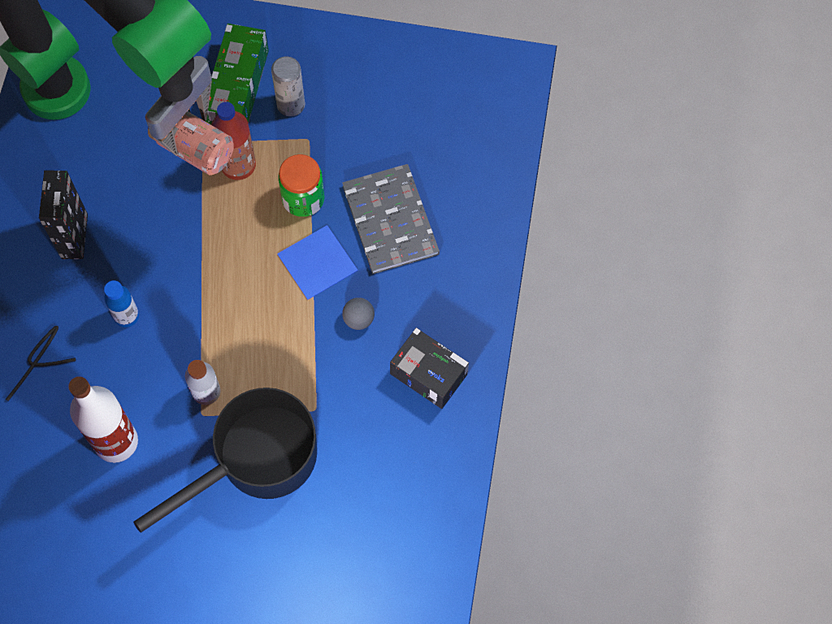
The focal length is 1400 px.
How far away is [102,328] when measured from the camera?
2.48m

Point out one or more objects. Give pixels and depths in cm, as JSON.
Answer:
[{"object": "pot", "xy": [254, 450], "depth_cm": 239.8}, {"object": "jar", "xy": [301, 185], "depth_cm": 246.8}]

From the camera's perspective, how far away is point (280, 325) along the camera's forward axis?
248.7cm

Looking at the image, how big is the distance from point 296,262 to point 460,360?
36.4 cm

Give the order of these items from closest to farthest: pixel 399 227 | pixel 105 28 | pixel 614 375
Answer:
1. pixel 399 227
2. pixel 105 28
3. pixel 614 375

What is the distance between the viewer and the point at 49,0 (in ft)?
8.95

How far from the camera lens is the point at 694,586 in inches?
122.54

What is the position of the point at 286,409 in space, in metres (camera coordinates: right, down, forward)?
(-0.224, 0.168, 2.421)

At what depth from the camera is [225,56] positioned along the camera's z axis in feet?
8.54

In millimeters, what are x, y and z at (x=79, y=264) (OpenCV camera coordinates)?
(-607, -86, 2525)

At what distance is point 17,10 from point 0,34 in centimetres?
133.0

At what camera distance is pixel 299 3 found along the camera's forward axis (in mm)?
3656

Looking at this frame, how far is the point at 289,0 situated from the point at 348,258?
1353mm

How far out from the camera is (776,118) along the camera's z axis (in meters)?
3.55

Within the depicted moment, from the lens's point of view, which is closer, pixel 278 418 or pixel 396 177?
pixel 278 418

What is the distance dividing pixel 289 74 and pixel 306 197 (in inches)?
9.02

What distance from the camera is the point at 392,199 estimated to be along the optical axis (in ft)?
8.41

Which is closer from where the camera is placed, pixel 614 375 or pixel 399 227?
pixel 399 227
